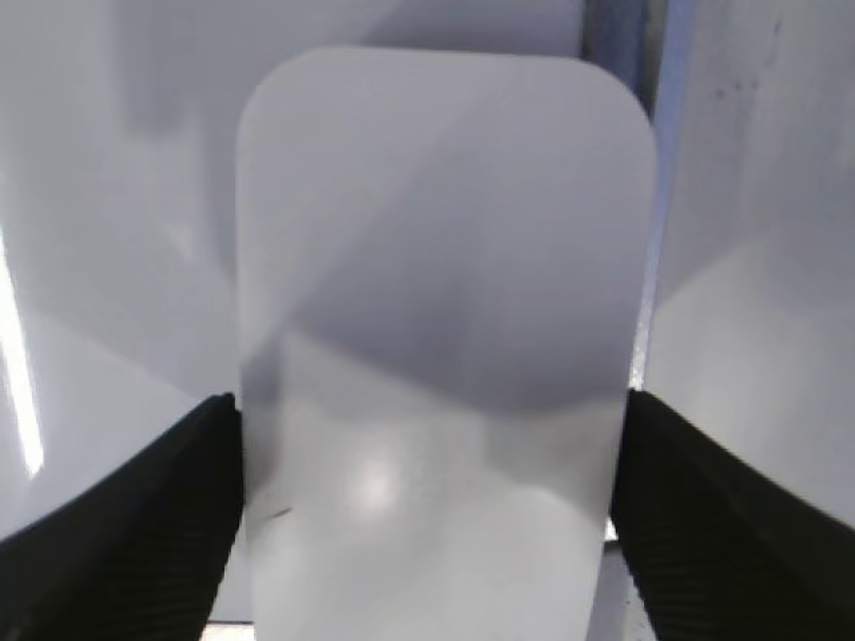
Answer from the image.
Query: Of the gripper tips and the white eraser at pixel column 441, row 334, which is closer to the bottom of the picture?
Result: the gripper tips
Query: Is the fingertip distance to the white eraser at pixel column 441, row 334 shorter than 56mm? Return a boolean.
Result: true
